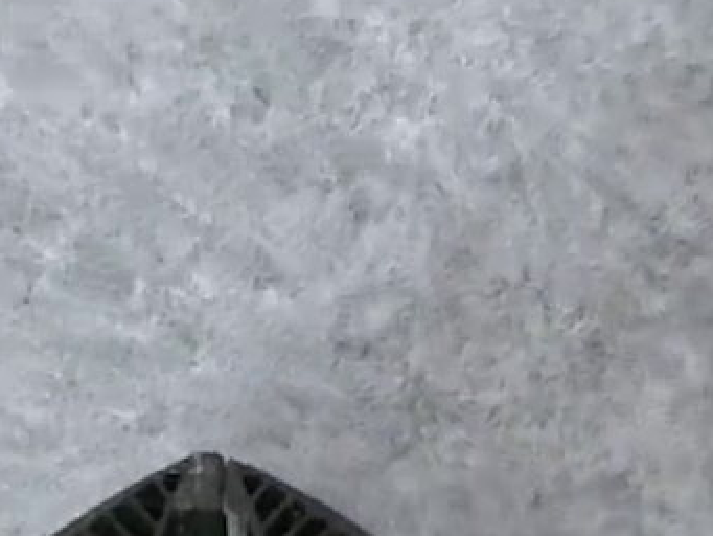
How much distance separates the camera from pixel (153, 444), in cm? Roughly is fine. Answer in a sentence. From the viewpoint of this photo, pixel (153, 444) is 13 centimeters away.
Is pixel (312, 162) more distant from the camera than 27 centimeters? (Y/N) N
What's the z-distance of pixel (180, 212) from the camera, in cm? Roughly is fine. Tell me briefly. The depth at pixel (180, 212) is 13 centimeters.
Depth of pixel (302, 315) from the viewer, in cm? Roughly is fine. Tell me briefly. From the lens, pixel (302, 315) is about 13 centimeters away.
